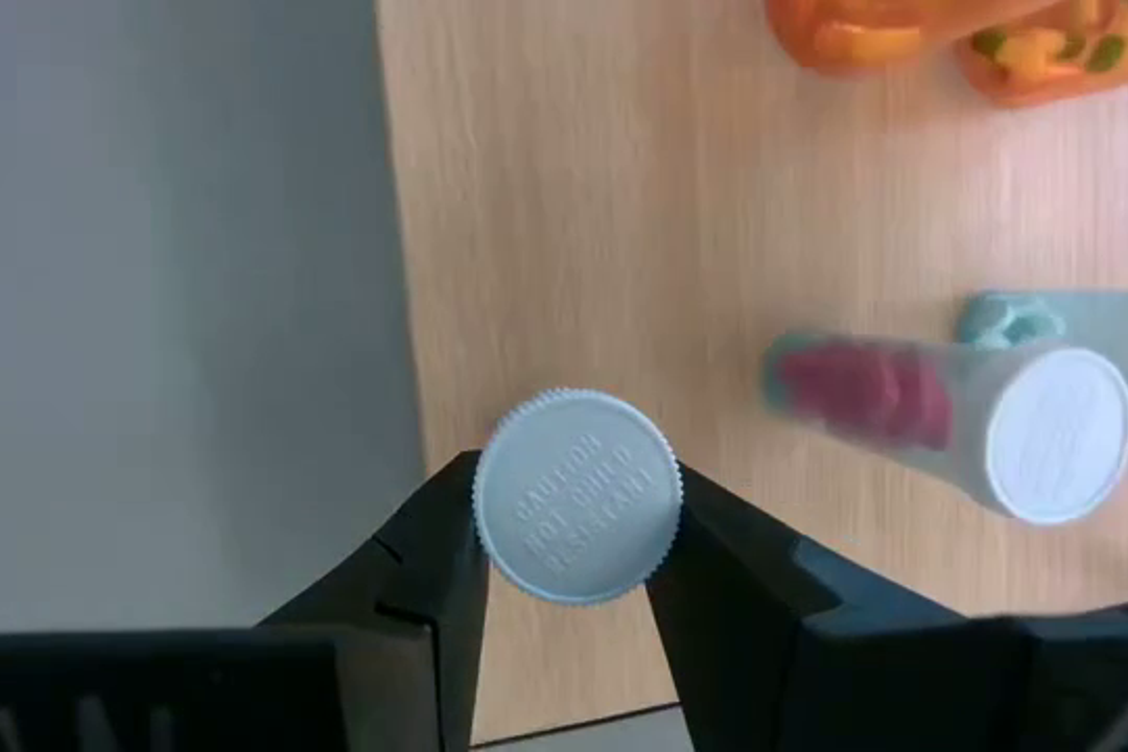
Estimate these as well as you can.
Which should a helper touch first if told to work through the objects from left to right in this photo, the orange bottle at (1091, 44) or the white cap at (575, 491)?
=> The white cap
After an up-down flip of the picture, where would the white cap at (575, 491) sit relative to the orange bottle at (1091, 44): right or left?
=> Left
Of the orange bottle at (1091, 44) and the white cap at (575, 491), is the orange bottle at (1091, 44) the one that isn't nearer the camera?
=> Yes
If the gripper traveled in a straight line from the camera to each object, which trip would be shorter, the orange bottle at (1091, 44) or the white cap at (575, 491)?
=> The white cap
